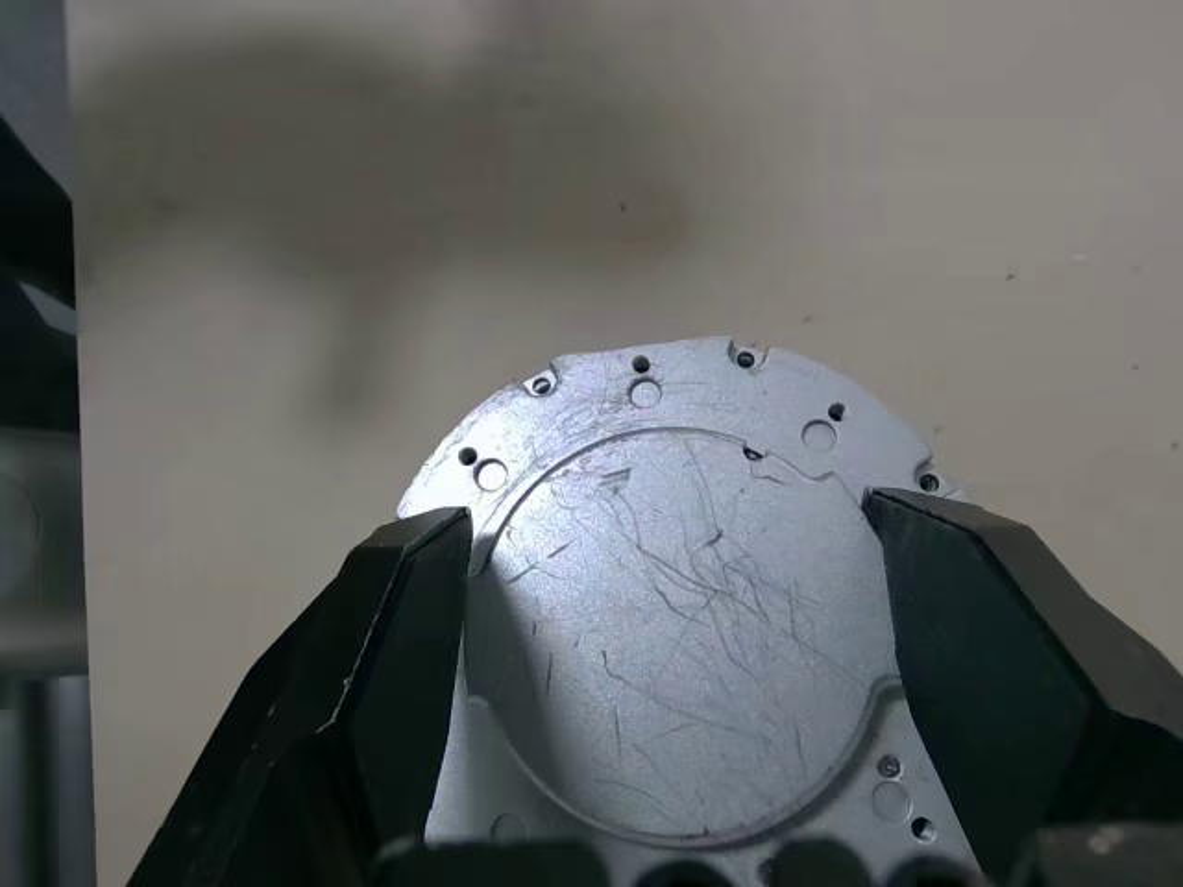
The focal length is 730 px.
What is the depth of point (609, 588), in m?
0.096
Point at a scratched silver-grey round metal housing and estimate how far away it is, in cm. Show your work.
Pixel: (679, 675)
Endpoints: (660, 343), (714, 850)
Size in the image = √((714 − 660)² + (850 − 343)²) = 510 px
True size ≈ 6.8 cm
Depth = focal length × true size / size in the image = 730 × 6.8 / 510 = 9.7 cm
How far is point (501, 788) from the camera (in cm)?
9.2
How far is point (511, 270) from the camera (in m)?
0.137
